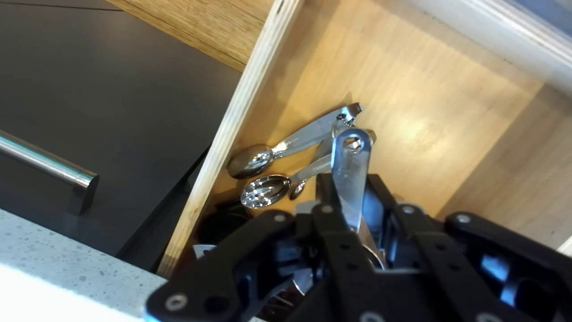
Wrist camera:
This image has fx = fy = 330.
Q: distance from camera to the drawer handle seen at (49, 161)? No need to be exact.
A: 0.25 m.
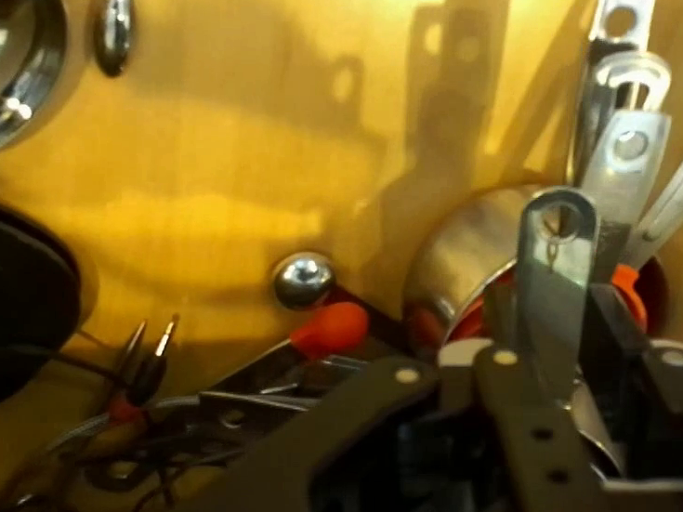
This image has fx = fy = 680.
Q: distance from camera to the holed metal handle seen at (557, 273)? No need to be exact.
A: 0.14 m.
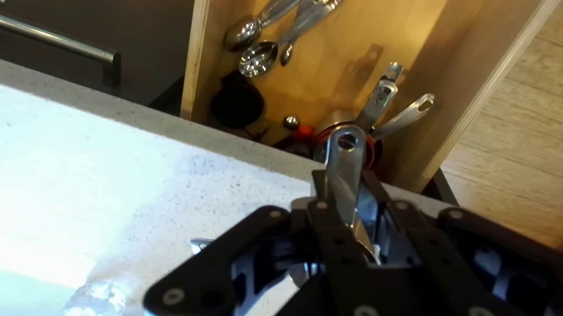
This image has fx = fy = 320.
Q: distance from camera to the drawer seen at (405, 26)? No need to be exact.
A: 0.34 m.
